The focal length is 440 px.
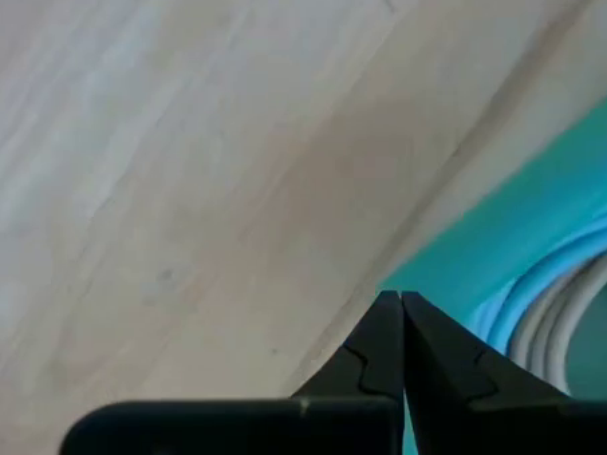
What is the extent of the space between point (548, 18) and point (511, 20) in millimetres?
16

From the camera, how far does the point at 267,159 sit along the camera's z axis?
15.9cm

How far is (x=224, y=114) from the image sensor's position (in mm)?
156

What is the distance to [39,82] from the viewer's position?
15.1 centimetres

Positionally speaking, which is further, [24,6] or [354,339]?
[24,6]

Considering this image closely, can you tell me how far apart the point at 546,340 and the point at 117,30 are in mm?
193

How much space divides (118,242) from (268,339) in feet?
0.212

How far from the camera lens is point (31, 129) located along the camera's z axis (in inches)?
6.06

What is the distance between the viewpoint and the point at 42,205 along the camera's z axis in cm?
15.8

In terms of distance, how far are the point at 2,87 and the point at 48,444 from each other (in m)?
0.129

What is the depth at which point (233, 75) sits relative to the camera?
0.153m

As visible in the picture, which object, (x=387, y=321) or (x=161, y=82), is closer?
(x=387, y=321)

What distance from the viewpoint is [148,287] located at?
0.165 meters

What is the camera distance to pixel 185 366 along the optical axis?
0.562 feet

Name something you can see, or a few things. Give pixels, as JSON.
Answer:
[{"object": "teal bin", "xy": [595, 161]}]

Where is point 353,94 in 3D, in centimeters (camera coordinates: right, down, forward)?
(1.8, -4.8, 15.6)

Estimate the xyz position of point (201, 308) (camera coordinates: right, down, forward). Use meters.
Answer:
(-0.037, 0.030, 0.168)
